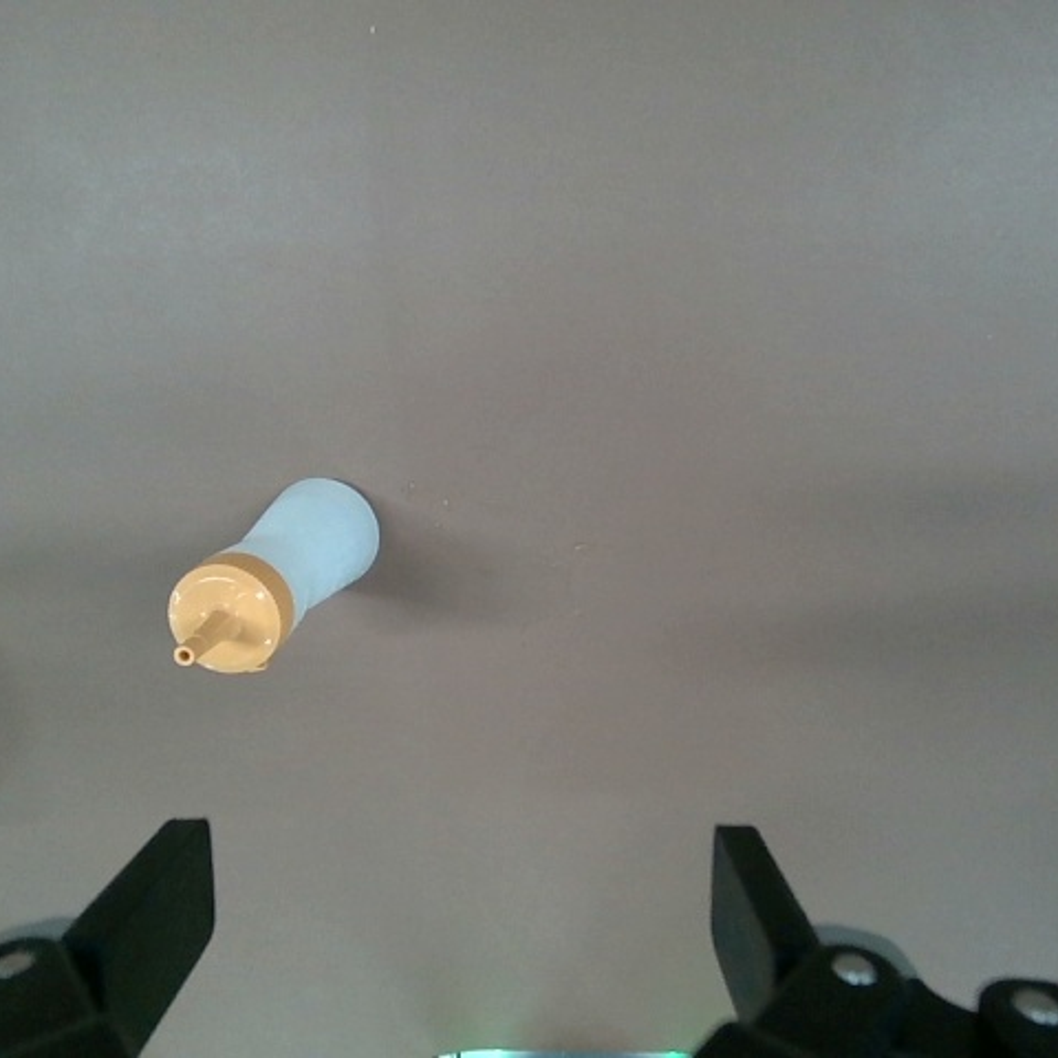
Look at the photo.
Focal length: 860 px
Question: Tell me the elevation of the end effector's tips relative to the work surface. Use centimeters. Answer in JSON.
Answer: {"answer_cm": 36.9}

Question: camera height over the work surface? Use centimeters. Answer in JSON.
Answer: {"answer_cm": 51.1}

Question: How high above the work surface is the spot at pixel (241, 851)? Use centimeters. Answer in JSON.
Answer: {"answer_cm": 0.0}

